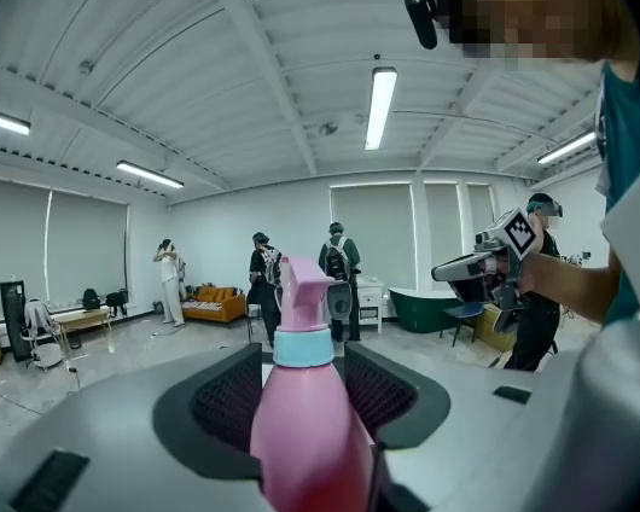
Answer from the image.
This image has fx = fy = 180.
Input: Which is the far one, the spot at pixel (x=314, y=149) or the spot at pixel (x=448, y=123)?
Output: the spot at pixel (x=314, y=149)
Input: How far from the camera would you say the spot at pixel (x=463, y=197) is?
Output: 3.17 m
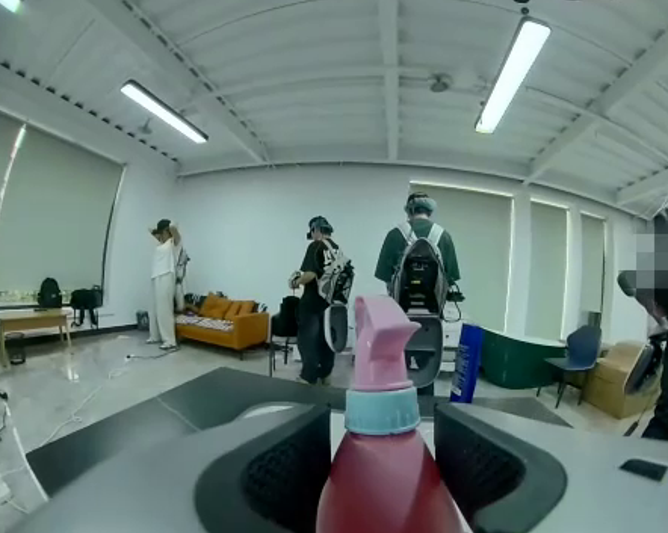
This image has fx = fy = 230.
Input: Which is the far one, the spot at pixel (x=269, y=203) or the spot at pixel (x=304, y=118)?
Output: the spot at pixel (x=269, y=203)
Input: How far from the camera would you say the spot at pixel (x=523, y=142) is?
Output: 2.11 m
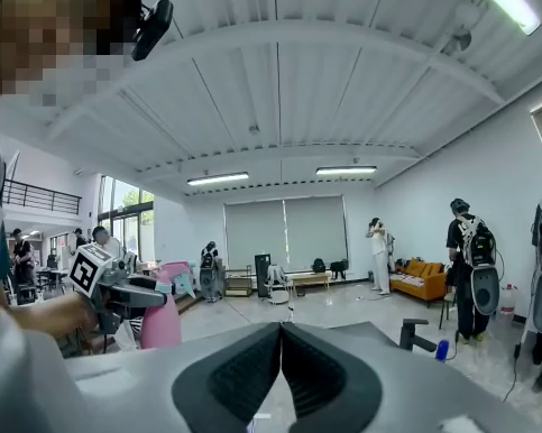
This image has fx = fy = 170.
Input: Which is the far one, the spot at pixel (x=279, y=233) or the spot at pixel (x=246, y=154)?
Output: the spot at pixel (x=279, y=233)
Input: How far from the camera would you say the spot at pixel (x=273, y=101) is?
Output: 1.92 m
